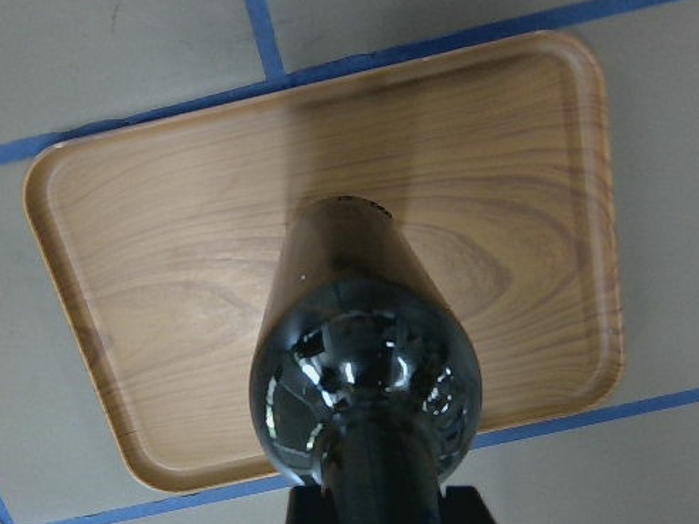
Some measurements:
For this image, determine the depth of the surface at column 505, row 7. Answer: Roughly 33.9 cm.
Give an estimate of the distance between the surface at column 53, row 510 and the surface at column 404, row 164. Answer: Roughly 31.5 cm.
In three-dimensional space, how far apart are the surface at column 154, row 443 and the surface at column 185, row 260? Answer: Roughly 12.4 cm.
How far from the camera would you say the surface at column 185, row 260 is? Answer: Roughly 36.9 cm.
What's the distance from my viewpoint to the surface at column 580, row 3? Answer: Roughly 34.1 cm.
